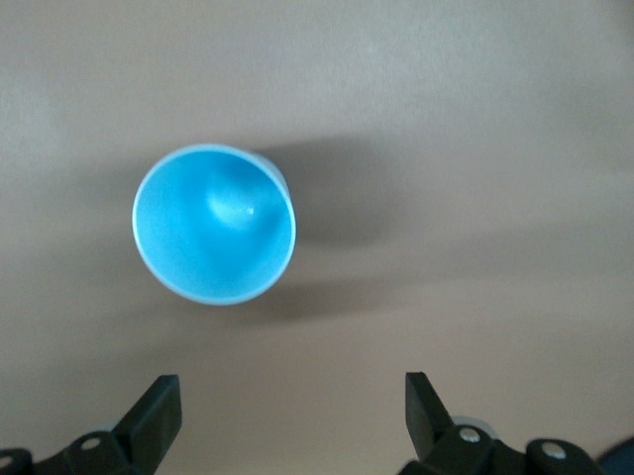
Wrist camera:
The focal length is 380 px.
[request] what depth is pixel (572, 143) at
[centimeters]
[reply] 24.2 centimeters
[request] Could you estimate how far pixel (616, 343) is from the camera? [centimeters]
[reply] 28.7 centimeters
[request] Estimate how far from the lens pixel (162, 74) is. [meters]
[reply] 0.230 meters
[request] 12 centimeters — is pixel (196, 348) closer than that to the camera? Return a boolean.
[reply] false
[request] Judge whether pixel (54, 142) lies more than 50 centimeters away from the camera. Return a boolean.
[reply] false
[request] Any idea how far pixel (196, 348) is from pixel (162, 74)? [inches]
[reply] 7.5 inches
